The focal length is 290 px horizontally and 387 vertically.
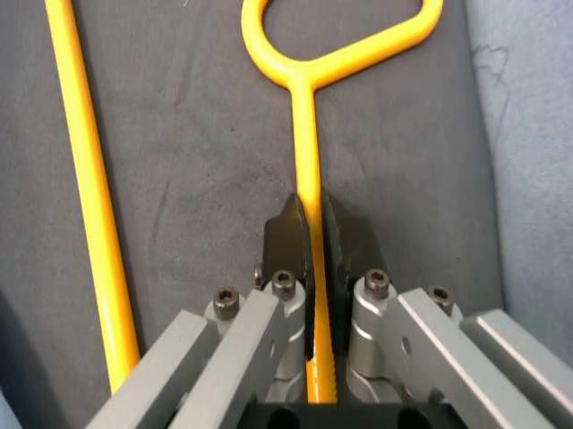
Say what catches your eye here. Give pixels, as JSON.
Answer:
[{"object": "yellow hanger", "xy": [302, 117]}]

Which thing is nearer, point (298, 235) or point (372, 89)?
point (298, 235)

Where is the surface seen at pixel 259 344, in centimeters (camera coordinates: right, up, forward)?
(-0.6, -2.2, 6.7)

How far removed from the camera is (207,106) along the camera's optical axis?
0.152 meters

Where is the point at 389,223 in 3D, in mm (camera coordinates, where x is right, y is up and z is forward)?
(54, -3, 146)

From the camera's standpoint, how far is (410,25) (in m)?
0.156

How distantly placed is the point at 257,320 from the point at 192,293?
0.074 m

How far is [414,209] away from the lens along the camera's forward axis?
14.7cm

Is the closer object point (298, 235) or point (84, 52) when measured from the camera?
point (298, 235)

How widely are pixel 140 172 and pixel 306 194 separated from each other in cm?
8.4

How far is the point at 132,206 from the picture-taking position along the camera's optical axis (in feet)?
0.466

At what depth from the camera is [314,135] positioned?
146 millimetres

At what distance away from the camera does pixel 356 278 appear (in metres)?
0.093

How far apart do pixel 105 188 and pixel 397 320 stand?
135mm

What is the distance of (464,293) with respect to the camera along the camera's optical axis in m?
0.140

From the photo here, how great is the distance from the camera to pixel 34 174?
14.2 centimetres

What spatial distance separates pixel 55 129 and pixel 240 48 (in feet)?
0.326
